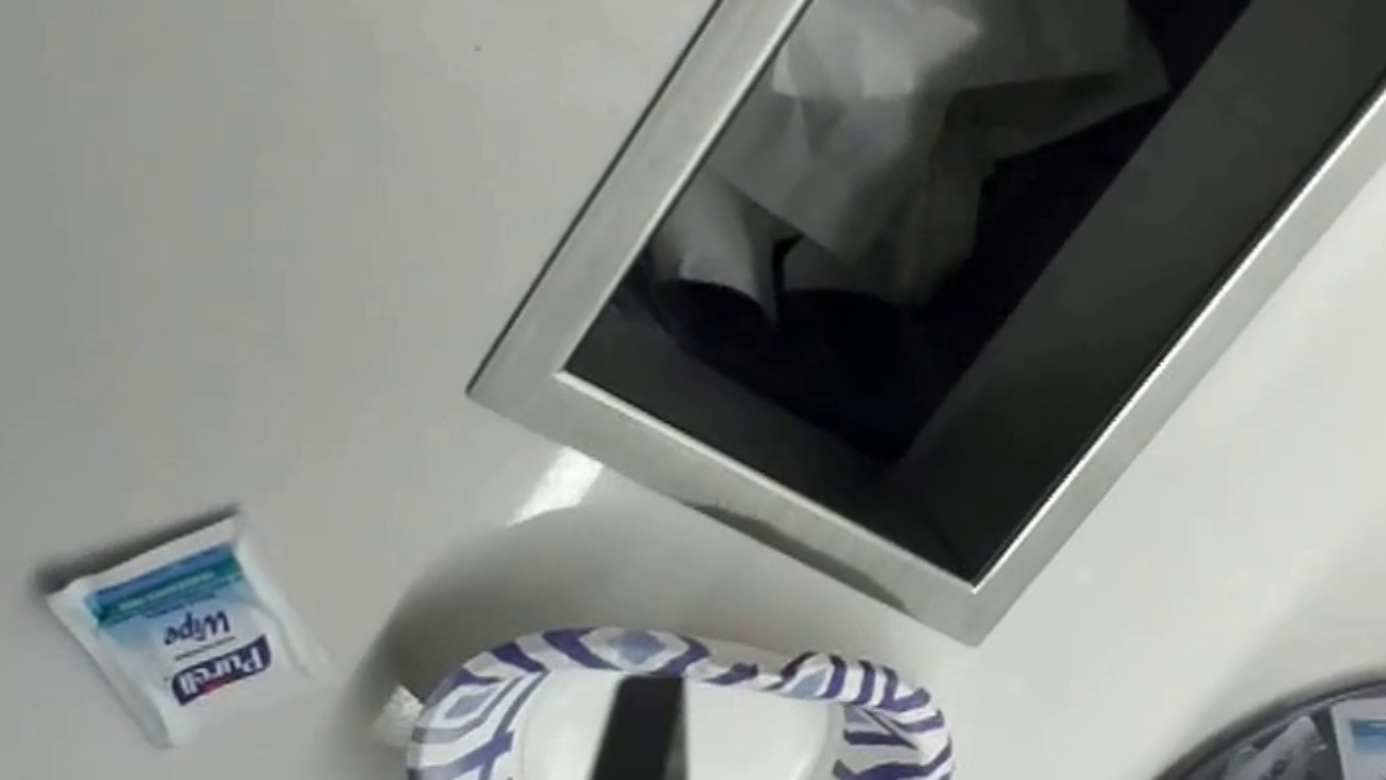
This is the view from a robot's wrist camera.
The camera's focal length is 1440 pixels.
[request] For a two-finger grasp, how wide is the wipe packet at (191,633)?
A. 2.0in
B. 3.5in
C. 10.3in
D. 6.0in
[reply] A
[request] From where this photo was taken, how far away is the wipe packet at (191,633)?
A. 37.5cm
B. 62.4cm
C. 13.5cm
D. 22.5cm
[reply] A
